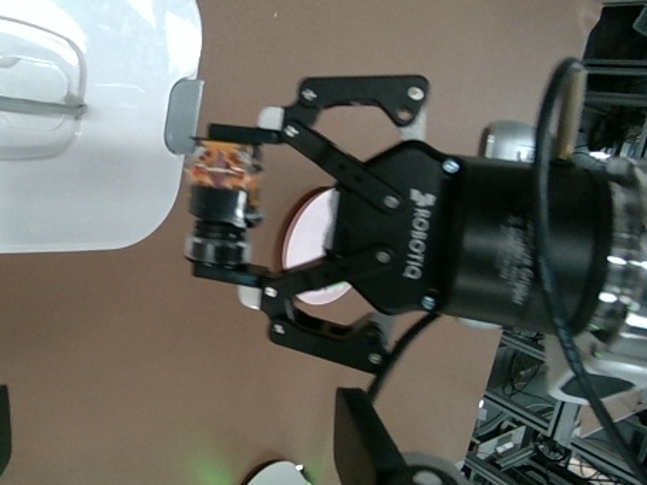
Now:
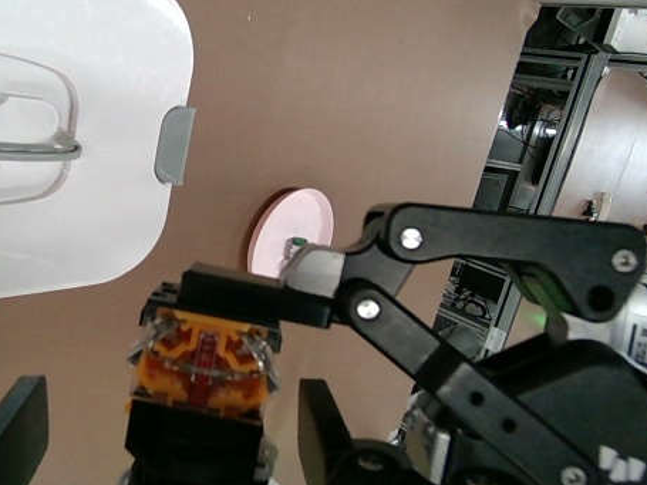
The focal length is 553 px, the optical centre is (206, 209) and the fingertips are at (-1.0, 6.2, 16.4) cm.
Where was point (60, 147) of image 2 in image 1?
[65, 103]
